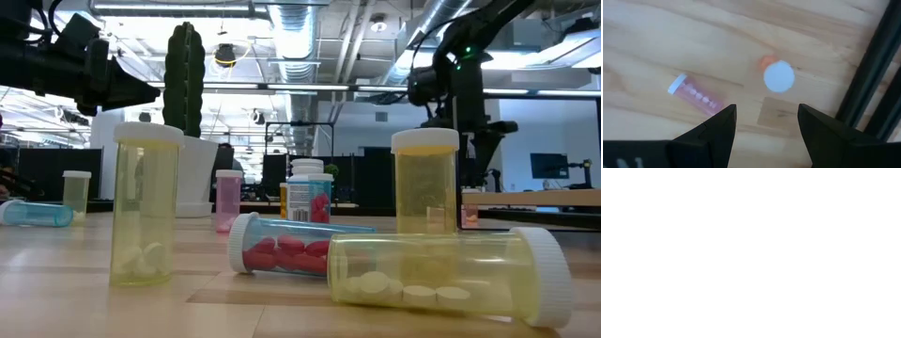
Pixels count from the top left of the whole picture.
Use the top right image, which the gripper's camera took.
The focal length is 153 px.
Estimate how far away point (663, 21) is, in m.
0.17
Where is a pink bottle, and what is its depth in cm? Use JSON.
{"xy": [695, 94], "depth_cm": 19.4}
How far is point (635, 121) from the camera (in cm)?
20.2
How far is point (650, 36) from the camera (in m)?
0.17
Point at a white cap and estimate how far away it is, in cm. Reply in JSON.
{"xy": [778, 75], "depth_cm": 12.8}
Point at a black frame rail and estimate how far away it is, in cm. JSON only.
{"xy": [870, 61], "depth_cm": 17.9}
